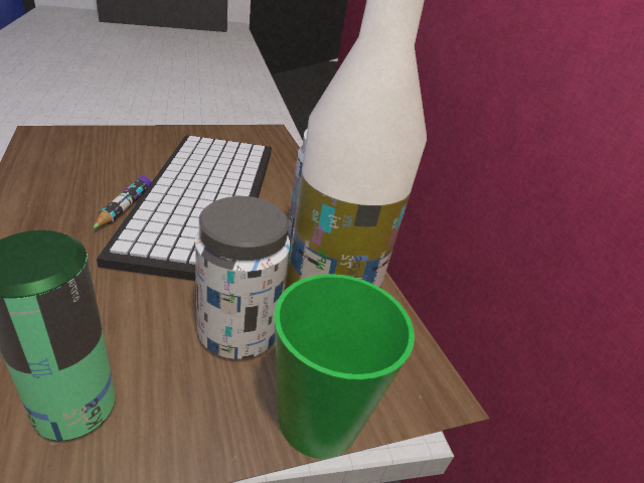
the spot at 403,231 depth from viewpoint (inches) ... 45.0
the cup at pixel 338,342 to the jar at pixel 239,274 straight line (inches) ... 3.4
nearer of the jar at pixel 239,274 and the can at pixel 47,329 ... can
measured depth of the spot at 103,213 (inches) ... 17.8
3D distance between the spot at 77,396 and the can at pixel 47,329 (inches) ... 2.4
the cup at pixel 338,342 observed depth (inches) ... 12.4
